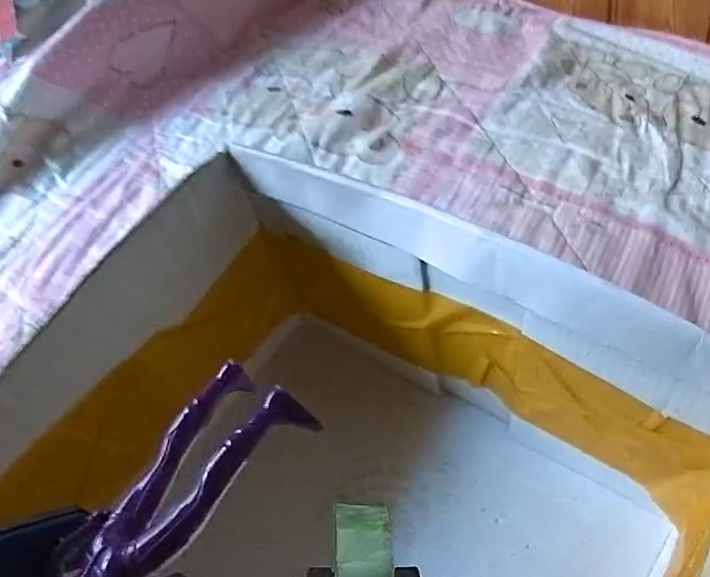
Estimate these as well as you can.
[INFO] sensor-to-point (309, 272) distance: 28 cm.
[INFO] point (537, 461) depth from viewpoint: 25 cm.
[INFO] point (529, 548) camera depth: 23 cm.
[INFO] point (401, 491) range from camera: 26 cm.
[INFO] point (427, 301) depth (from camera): 23 cm.
